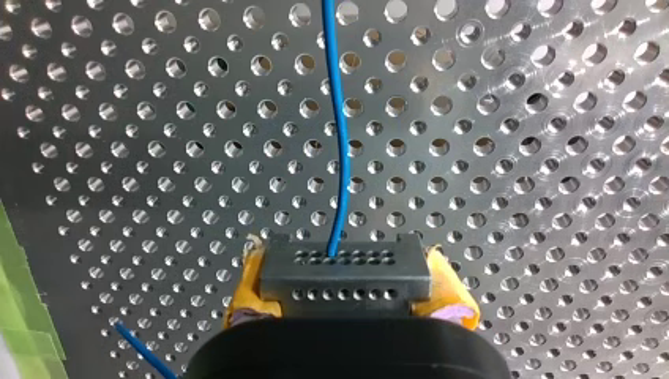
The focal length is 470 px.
1. Please compare the surface at [385, 51] and the surface at [287, 204] and say which is nearer to the camera.
the surface at [385, 51]
2. Please compare the surface at [106, 286] and the surface at [388, 106] and say which is nearer to the camera.
the surface at [388, 106]
3. Please compare the surface at [158, 158] and the surface at [286, 59] and say which is nearer to the camera.
the surface at [286, 59]
4. Let me check the distance from the surface at [286, 59] to the surface at [608, 18]. A rough figure will do.
about 13 centimeters
